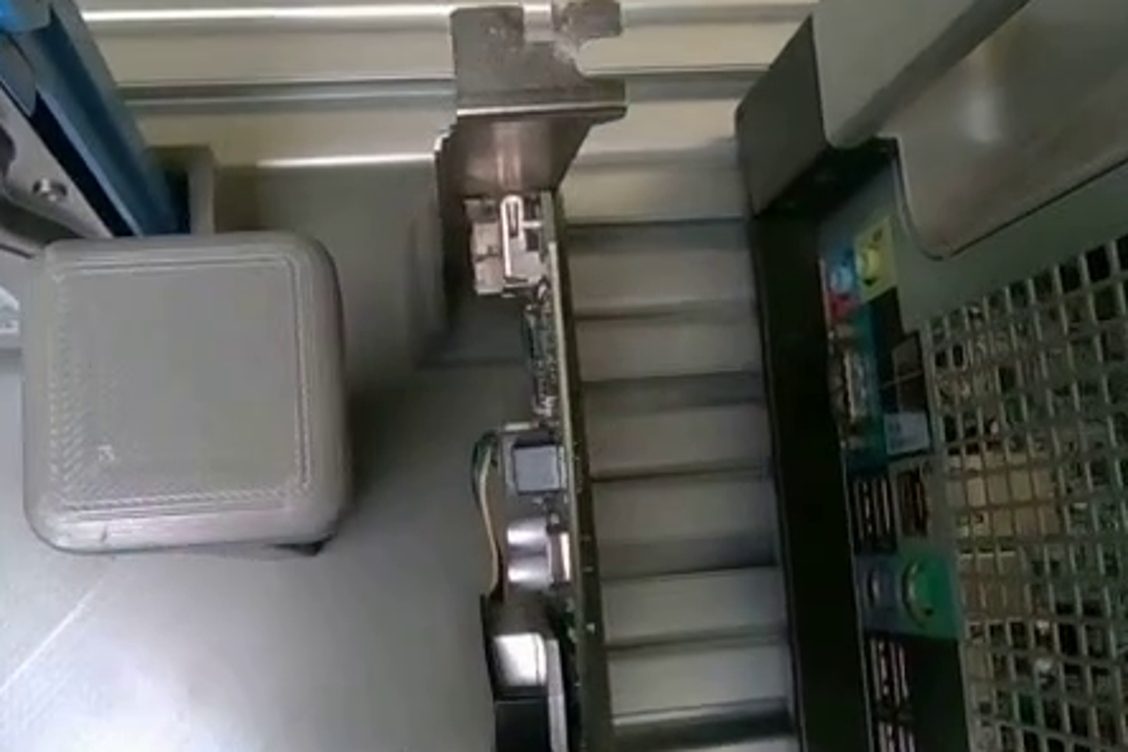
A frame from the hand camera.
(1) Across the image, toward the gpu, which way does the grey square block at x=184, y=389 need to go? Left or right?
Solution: right
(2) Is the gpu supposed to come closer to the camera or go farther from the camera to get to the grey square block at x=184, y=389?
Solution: closer
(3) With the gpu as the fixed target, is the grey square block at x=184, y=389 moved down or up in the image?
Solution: down
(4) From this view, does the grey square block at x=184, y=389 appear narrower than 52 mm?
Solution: yep
